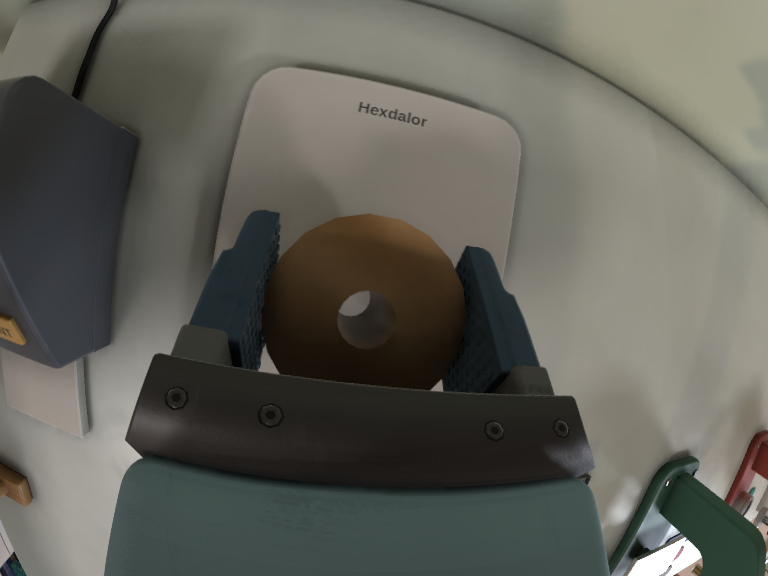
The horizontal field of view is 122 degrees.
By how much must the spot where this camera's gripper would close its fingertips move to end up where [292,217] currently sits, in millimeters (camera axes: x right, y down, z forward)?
(-43, -31, 59)

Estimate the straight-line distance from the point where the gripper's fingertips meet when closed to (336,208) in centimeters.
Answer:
7.4

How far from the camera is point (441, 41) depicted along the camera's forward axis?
8.26 inches

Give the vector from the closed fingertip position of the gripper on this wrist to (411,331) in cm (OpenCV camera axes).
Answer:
(1.5, 2.1, -2.0)

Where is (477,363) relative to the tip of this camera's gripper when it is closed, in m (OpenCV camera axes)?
(0.034, 0.029, -0.029)

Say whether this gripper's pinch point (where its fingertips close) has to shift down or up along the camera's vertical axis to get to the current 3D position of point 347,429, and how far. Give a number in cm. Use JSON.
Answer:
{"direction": "down", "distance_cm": 3.2}

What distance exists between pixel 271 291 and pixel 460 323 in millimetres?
60

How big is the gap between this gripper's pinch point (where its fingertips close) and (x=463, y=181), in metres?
0.106

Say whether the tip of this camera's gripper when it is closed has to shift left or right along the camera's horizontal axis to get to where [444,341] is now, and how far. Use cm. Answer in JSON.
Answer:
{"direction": "right", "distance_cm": 2.6}

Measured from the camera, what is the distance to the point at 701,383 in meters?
0.293

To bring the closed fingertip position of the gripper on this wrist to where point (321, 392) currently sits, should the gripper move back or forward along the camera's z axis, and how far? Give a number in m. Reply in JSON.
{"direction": "back", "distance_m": 0.066}

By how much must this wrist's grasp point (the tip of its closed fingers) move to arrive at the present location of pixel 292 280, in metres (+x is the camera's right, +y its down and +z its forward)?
(-0.020, 0.005, -0.027)

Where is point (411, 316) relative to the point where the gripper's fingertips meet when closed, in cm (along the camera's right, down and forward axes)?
(1.5, 1.6, -2.0)

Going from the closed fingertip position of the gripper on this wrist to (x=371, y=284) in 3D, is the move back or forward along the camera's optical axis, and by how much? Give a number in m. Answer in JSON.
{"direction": "back", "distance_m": 0.023}

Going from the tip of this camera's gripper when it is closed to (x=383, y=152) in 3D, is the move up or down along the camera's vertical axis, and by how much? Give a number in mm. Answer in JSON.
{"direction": "up", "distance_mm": 69}

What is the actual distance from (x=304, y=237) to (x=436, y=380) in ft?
0.201

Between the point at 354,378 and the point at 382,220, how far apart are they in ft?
0.161

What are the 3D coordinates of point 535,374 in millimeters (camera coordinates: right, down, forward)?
(39, 22, 86)

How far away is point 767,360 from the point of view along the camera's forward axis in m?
0.336

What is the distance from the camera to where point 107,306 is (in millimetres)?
184
